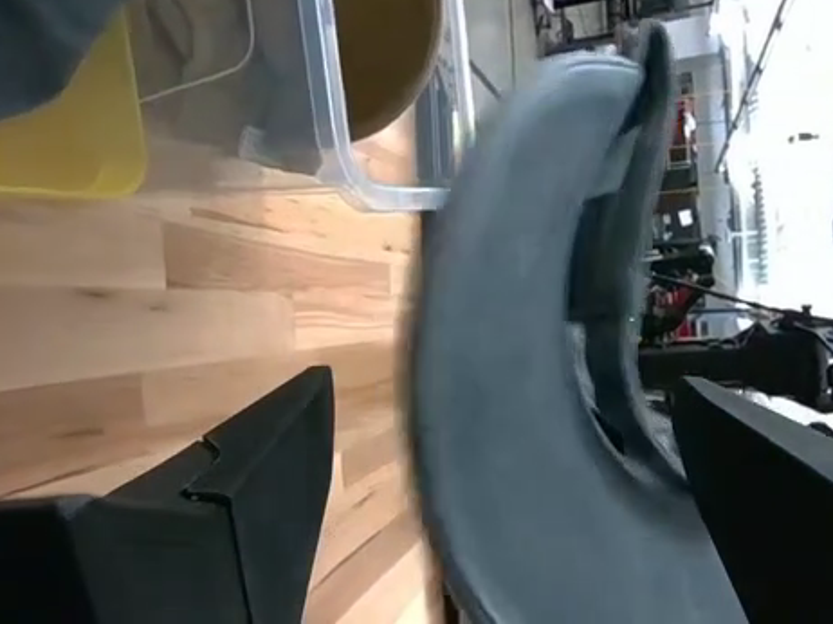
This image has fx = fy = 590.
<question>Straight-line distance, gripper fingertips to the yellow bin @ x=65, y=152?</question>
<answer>23.7 centimeters</answer>
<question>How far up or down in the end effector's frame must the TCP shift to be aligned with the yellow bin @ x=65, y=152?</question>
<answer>up 3.3 centimeters</answer>
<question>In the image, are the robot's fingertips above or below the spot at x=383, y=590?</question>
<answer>above</answer>
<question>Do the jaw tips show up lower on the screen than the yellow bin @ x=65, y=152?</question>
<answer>yes</answer>
